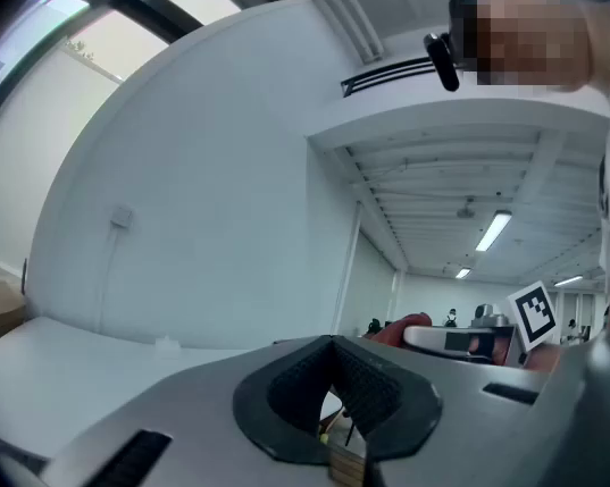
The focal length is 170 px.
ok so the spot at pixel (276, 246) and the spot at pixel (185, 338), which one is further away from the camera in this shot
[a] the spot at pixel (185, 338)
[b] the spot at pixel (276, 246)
[b] the spot at pixel (276, 246)
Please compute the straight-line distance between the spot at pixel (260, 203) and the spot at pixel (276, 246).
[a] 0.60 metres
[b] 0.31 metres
[b] 0.31 metres
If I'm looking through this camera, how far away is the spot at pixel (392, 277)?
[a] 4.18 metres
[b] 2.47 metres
[a] 4.18 metres
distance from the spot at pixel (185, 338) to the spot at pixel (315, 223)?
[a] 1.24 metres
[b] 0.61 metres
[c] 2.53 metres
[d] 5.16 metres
[a] 1.24 metres
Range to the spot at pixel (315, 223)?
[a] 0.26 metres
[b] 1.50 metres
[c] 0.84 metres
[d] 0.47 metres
[b] 1.50 metres
